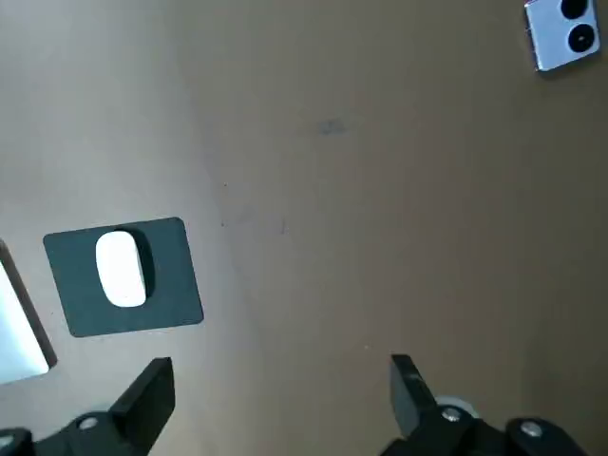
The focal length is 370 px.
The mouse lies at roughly 20.3 inches from the camera.
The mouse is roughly 2.5 inches across.
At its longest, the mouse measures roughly 4.3 inches.
